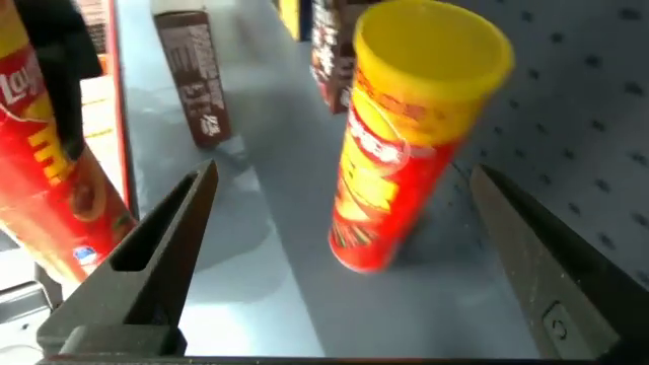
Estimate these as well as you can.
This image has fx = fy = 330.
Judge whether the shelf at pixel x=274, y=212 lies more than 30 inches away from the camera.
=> no
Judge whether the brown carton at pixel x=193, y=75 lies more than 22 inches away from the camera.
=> no
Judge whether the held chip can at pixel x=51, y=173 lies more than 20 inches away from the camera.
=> no
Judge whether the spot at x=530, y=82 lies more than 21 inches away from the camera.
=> no
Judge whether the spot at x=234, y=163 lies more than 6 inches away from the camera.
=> yes
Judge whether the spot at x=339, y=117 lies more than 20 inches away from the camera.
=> no
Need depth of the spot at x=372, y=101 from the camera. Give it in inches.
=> ~6.3 inches
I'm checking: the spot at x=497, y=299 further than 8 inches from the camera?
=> yes
